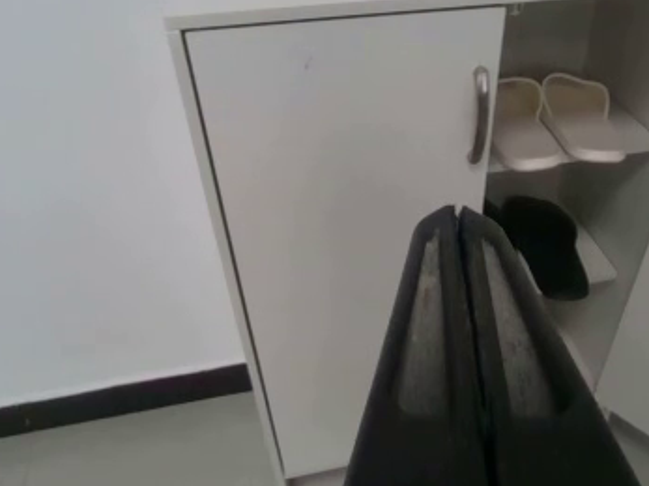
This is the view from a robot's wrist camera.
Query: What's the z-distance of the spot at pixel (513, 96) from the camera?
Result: approx. 0.620 m
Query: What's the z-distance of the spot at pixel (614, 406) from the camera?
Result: approx. 0.756 m
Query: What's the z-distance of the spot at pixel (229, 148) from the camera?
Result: approx. 0.436 m
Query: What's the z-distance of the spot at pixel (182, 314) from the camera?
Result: approx. 0.885 m
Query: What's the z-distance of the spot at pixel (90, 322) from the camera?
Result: approx. 0.867 m
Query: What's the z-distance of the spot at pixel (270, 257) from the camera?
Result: approx. 0.505 m
